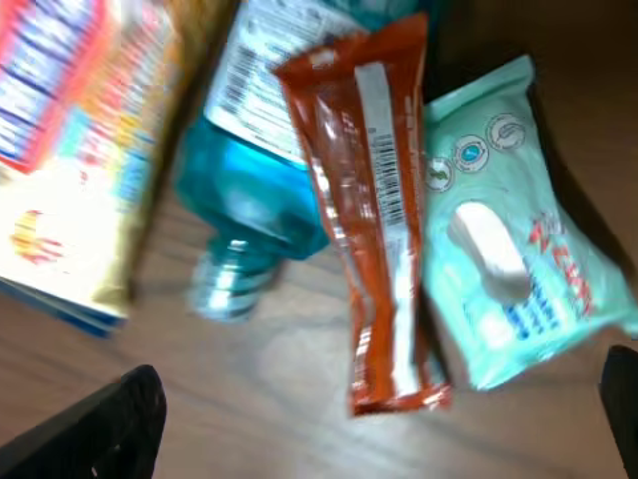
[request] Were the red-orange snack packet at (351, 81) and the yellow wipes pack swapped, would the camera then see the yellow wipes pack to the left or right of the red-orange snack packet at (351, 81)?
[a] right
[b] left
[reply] [a]
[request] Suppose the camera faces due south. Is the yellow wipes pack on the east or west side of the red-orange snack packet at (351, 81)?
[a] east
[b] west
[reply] [a]
